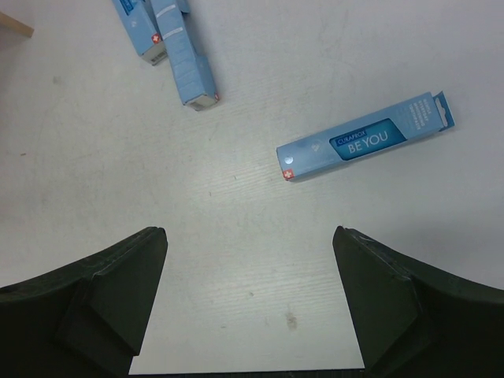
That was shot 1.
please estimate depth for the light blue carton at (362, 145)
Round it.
Depth: 31 centimetres.
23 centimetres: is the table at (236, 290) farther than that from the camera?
Yes.
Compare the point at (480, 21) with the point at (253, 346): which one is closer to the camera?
The point at (480, 21) is the nearer one.
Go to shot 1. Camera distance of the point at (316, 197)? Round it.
Its depth is about 35 centimetres.
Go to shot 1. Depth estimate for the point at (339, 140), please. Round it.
The depth is 31 centimetres.
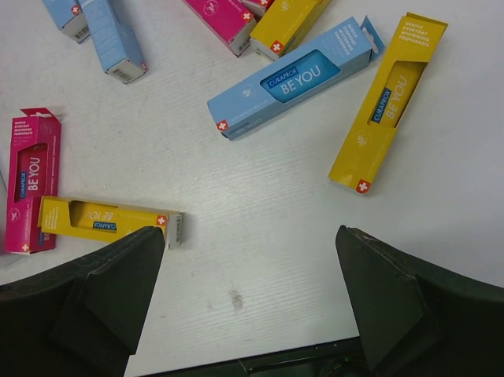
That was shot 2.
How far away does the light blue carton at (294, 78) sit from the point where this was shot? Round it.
Roughly 29 centimetres.
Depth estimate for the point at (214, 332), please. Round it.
Roughly 32 centimetres from the viewpoint.
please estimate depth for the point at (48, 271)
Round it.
I'd say 9 centimetres.
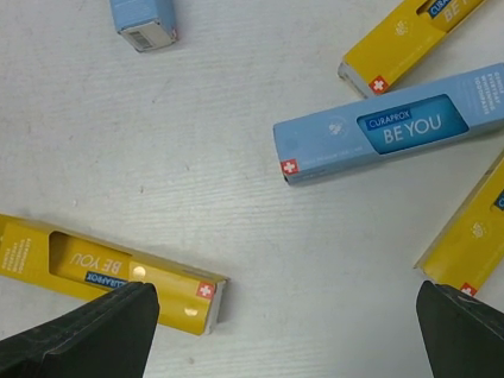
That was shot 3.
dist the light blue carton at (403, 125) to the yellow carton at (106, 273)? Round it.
Around 23 centimetres, point to point.
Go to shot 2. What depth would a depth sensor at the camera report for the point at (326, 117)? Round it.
Its depth is about 31 centimetres.
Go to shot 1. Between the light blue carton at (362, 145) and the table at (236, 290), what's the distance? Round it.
Just about 22 centimetres.
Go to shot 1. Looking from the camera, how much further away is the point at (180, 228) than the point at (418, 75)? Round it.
Depth difference is 8 centimetres.
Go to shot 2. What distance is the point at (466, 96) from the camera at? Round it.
Somewhere near 28 centimetres.
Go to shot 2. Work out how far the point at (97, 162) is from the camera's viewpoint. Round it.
It's about 37 centimetres away.
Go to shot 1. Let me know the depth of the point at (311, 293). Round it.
Roughly 35 centimetres.
